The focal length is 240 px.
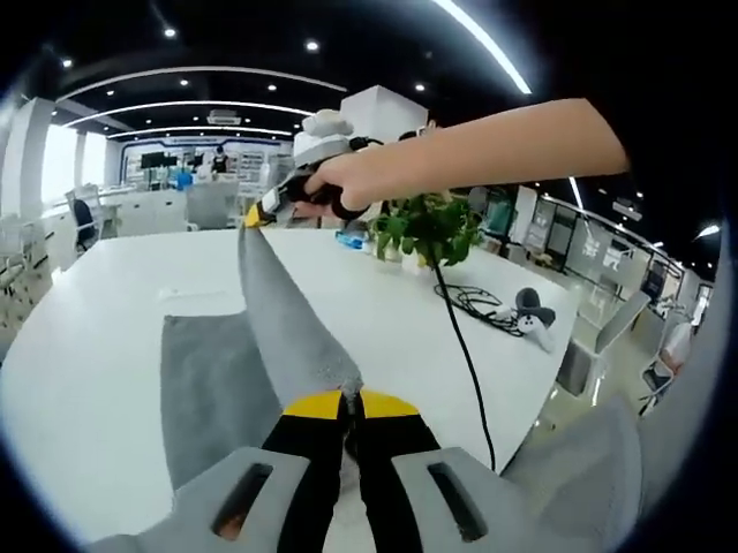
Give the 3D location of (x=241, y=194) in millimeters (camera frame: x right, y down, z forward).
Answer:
(-1359, -988, 2423)

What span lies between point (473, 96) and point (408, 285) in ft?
12.150

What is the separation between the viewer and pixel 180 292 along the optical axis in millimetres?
441

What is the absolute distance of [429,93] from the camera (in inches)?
115.19

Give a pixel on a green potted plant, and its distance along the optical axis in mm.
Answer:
(423, 228), 718 mm

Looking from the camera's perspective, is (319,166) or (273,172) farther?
(273,172)

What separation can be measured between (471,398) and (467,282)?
1.996 feet

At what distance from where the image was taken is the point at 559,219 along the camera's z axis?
4.370m

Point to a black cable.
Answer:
(469, 361)

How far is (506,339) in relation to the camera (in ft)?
1.721

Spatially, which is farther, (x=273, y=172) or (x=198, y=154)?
(x=198, y=154)

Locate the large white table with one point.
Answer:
(80,347)

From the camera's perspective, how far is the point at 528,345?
51.0 cm

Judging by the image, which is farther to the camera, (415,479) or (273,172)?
(273,172)

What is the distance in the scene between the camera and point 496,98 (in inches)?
94.58

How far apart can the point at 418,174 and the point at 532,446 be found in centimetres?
39.9

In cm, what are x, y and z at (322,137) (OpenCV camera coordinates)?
(-4.5, -16.6, 24.6)

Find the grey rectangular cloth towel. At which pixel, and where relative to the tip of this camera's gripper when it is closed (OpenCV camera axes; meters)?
(231, 373), offset (-0.176, 0.078, 0.161)

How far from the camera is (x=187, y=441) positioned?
0.566 feet

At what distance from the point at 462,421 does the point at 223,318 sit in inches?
17.19

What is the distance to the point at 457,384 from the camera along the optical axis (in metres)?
0.360
